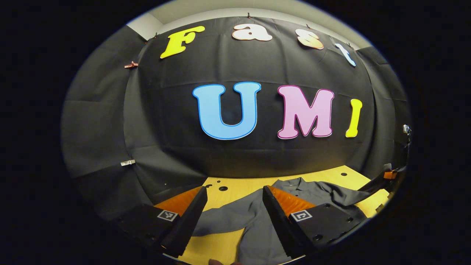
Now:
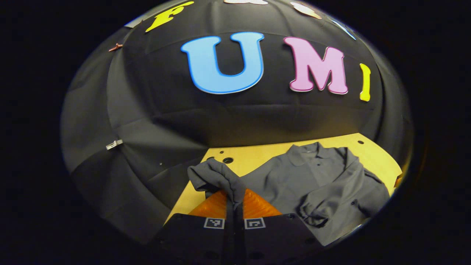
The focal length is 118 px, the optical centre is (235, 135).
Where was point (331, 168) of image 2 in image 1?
[307, 198]
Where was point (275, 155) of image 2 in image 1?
[262, 187]
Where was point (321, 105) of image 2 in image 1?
[304, 148]
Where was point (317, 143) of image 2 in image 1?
[300, 178]
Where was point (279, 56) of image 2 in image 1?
[272, 105]
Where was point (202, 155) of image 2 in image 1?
[202, 182]
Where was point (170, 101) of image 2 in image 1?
[180, 136]
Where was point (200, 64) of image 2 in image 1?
[208, 111]
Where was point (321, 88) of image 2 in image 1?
[305, 134]
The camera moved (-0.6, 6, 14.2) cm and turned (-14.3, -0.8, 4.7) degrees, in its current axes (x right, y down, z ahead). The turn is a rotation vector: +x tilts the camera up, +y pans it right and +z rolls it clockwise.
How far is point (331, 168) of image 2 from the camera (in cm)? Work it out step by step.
Same point in image 1: (307, 198)
Lens distortion: too large to triangulate
Depth by eye ≈ 34.4 cm
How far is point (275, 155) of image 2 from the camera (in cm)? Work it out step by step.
Same point in image 1: (262, 187)
Lens distortion: too large to triangulate
Depth by eye ≈ 52.3 cm
